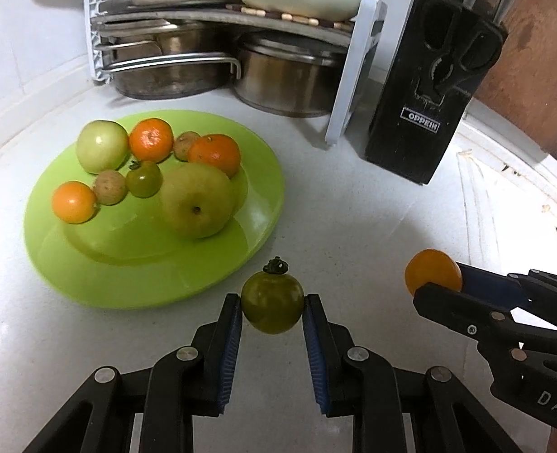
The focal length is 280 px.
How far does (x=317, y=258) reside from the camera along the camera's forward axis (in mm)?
200

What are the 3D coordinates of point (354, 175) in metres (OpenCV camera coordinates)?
(0.077, -0.052, 0.273)

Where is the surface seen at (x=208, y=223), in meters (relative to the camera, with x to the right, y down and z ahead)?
(-0.043, -0.002, 0.167)

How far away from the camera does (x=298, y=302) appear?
0.378 feet

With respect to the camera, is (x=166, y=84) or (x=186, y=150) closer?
(x=186, y=150)

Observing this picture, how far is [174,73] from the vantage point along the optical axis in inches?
11.80

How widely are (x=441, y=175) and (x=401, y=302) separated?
21.2 cm

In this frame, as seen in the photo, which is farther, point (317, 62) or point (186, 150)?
point (317, 62)

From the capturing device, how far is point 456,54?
168mm

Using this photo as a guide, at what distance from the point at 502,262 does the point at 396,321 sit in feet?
0.574

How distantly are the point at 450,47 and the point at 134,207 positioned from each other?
0.968 ft

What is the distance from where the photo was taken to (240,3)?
24.3cm

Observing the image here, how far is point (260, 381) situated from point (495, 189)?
41.5 cm

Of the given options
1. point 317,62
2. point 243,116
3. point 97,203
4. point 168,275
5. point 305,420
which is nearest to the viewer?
point 305,420

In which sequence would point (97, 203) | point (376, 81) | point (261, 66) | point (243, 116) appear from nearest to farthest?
point (97, 203)
point (261, 66)
point (243, 116)
point (376, 81)

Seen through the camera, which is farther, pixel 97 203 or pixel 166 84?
pixel 166 84

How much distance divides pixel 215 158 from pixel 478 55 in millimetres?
242

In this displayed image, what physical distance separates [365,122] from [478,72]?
7.80 inches

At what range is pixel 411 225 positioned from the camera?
0.788 ft

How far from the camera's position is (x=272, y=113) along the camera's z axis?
0.331 meters

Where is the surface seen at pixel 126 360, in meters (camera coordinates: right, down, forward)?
(-0.088, 0.077, 0.130)

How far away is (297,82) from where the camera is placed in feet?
0.967

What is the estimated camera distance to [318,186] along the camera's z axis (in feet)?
0.825
